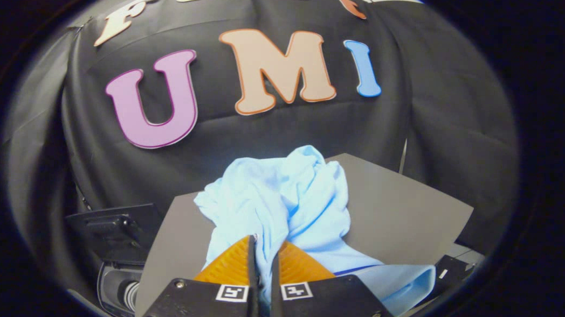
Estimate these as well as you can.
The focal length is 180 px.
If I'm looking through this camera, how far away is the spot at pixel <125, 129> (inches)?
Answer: Somewhere near 14 inches.
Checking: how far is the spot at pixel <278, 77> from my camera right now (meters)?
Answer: It's roughly 0.43 meters from the lens.
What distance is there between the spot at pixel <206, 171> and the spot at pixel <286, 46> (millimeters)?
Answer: Just about 478 millimeters.
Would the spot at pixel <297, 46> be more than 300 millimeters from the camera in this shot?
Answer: yes
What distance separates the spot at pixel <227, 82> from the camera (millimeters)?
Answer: Maybe 405 millimeters.
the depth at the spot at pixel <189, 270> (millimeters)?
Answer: Close to 118 millimeters.
